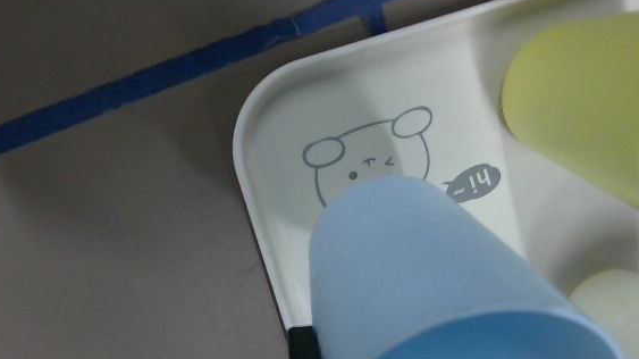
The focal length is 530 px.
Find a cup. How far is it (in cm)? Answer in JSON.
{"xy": [426, 306], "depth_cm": 12.2}
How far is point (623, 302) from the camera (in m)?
0.247
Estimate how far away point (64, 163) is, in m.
0.192
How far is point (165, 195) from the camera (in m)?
0.203
